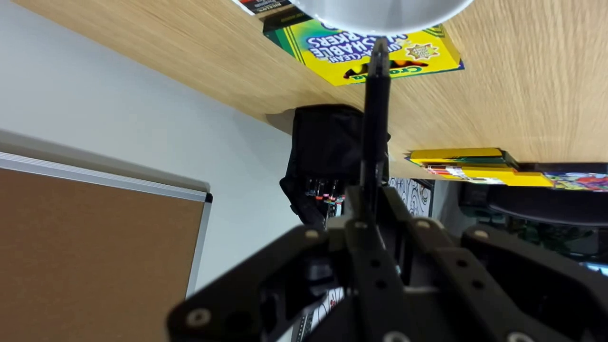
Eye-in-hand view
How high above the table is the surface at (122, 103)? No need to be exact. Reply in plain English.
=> Relative to the table, the height of the surface at (122, 103) is 60 millimetres.
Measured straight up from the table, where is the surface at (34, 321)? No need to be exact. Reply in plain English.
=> Measured up from the table, the surface at (34, 321) is at 380 millimetres.
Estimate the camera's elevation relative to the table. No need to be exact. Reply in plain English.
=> The camera is 198 millimetres above the table.
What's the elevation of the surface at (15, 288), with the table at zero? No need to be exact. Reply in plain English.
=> The surface at (15, 288) is 336 millimetres above the table.
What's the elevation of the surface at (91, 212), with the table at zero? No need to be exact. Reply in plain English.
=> Relative to the table, the height of the surface at (91, 212) is 232 millimetres.
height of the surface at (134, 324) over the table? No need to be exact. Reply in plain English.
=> Measured up from the table, the surface at (134, 324) is at 405 millimetres.
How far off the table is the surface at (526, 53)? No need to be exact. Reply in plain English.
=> Relative to the table, the height of the surface at (526, 53) is 0 millimetres.
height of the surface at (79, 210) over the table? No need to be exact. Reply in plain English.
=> Measured up from the table, the surface at (79, 210) is at 230 millimetres.
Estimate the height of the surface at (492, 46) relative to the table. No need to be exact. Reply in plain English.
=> Measured up from the table, the surface at (492, 46) is at 0 millimetres.
